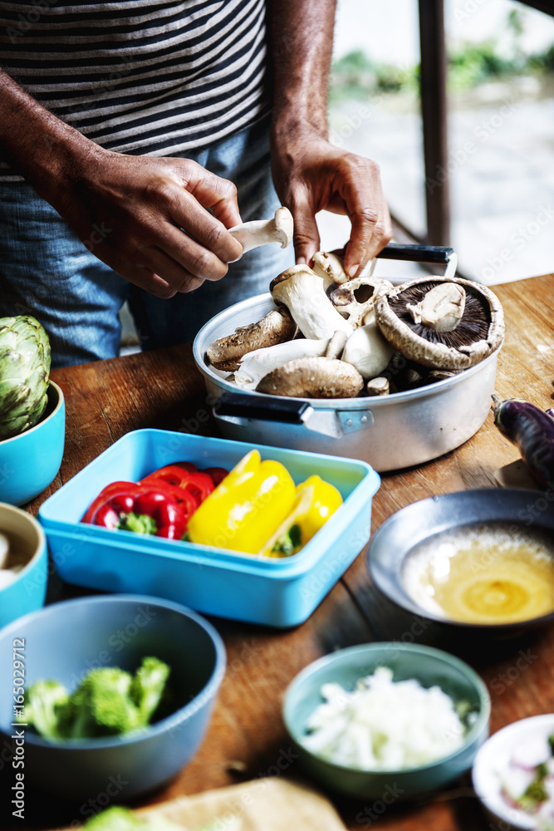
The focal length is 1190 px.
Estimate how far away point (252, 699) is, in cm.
88.5
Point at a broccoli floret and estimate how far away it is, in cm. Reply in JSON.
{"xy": [98, 702], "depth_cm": 79.6}
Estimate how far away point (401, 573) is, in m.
0.930
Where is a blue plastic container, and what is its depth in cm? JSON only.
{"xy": [203, 562], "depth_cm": 92.2}
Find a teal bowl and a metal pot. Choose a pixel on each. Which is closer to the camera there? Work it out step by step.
Teal bowl: pixel (401, 671), depth ~ 84.6 cm
Metal pot: pixel (347, 418), depth ~ 106.7 cm
Compare the depths: 84.6 < 106.7
Closer to the camera: teal bowl
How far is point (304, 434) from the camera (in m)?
1.099
